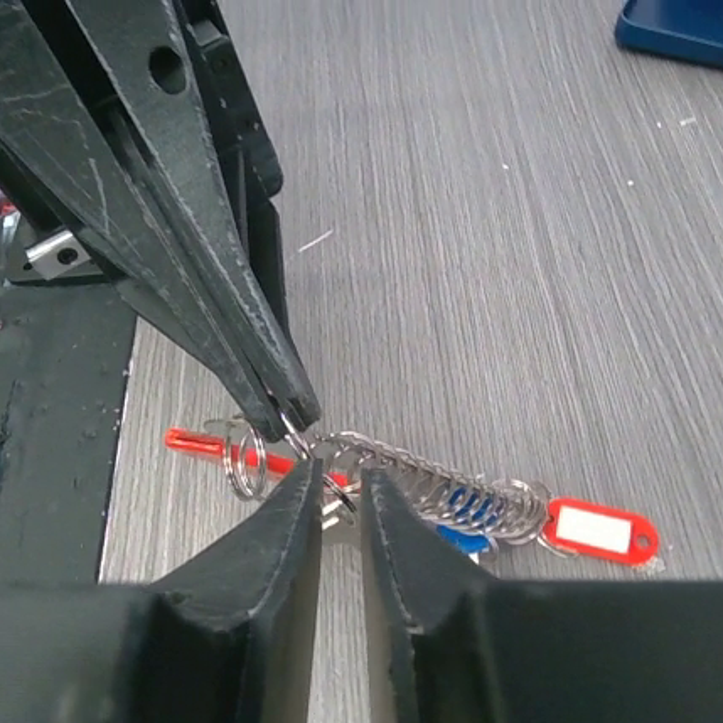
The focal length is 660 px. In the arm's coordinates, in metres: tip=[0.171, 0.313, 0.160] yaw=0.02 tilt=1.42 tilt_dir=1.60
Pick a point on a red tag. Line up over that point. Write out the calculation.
Red tag: at (585, 530)
Spot straight below the gripper: (363, 628)
Error right in the image ≈ 0.094 m
Error up in the image ≈ 0.036 m
Image right, in the arm's axes = (cos(yaw), sin(yaw)) = (cos(0.02), sin(0.02)) = (1.000, 0.020)
Image up, in the arm's axes = (-sin(yaw), cos(yaw)) = (-0.020, 1.000)
Move = error right · image right + error up · image up = 0.094 · (1.000, 0.020) + 0.036 · (-0.020, 1.000) = (0.093, 0.038) m
Target = tip + move = (0.171, 0.313) + (0.093, 0.038) = (0.264, 0.351) m
Distance to move = √(0.093² + 0.038²) = 0.100 m
Lined up to begin with (within 0.02 m)? 0.100 ≥ 0.02, so no
